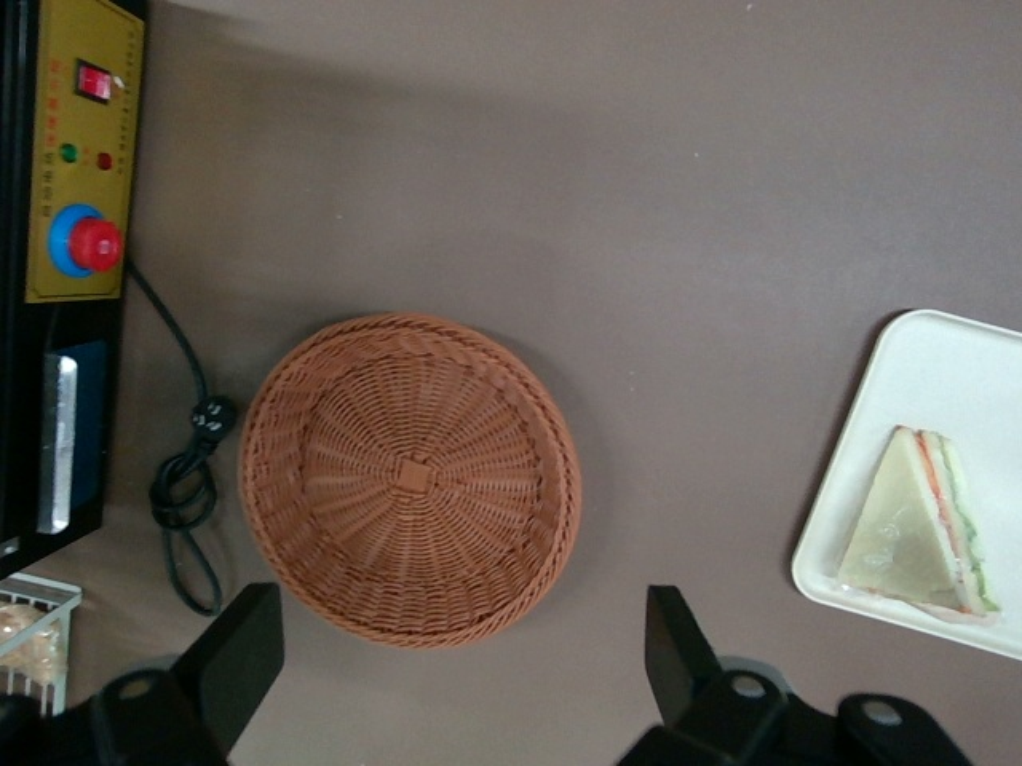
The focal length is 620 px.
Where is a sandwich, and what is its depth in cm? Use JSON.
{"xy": [926, 529], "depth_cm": 51.3}
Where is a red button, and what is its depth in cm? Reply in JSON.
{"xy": [104, 161], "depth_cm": 49.7}
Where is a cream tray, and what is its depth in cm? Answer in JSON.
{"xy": [942, 359], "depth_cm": 50.3}
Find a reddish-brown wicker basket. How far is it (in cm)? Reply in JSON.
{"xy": [411, 476], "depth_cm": 55.2}
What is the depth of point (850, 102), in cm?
47.7
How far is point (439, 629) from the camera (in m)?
0.55
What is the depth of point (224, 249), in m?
0.55
